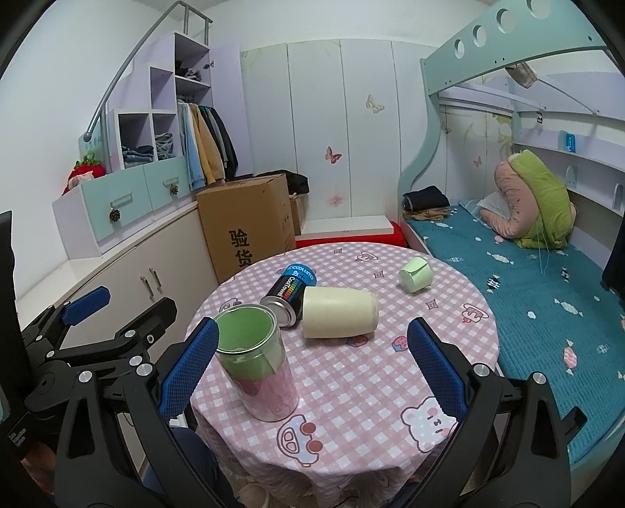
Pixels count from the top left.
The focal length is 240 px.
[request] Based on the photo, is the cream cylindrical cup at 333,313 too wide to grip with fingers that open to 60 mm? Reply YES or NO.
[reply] YES.
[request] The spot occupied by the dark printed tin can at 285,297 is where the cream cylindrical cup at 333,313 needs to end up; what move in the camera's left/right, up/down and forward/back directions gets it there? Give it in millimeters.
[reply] 70 mm to the left, 13 mm up, 47 mm forward.
